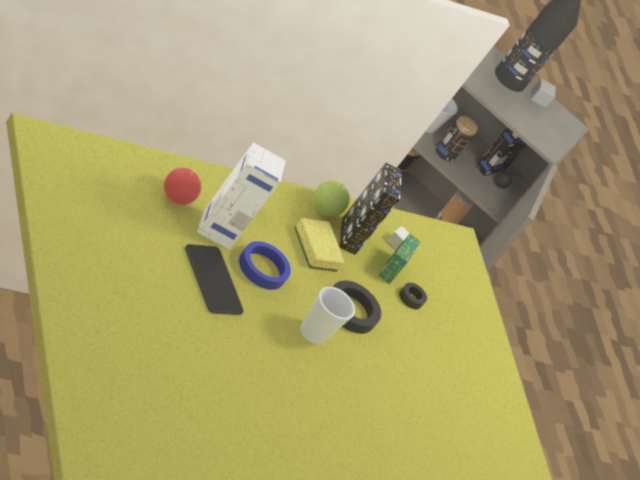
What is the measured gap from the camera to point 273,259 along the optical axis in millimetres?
4175

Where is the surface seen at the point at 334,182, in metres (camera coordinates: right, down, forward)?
(0.029, -0.114, 4.334)

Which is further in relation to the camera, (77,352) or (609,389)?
(609,389)

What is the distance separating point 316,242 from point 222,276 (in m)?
0.254

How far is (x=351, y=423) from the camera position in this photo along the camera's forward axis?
399.2 cm

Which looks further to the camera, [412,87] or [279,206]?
[412,87]

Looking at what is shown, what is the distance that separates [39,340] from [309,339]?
1.878 ft

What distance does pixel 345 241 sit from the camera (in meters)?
4.302

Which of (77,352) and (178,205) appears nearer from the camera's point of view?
(77,352)

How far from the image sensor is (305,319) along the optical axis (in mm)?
4078

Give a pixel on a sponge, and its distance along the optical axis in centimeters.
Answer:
(319,245), 423.5 centimeters

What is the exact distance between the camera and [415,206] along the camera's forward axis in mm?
5615

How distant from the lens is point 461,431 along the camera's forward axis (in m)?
4.139

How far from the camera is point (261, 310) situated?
13.351 ft

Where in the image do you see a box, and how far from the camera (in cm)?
(399,258), 428.0 cm

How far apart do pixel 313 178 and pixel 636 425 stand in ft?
4.798

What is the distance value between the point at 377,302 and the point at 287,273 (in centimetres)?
20.1

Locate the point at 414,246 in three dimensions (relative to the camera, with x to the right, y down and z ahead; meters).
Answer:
(0.187, 0.013, 4.322)

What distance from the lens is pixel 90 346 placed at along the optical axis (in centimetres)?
377.4
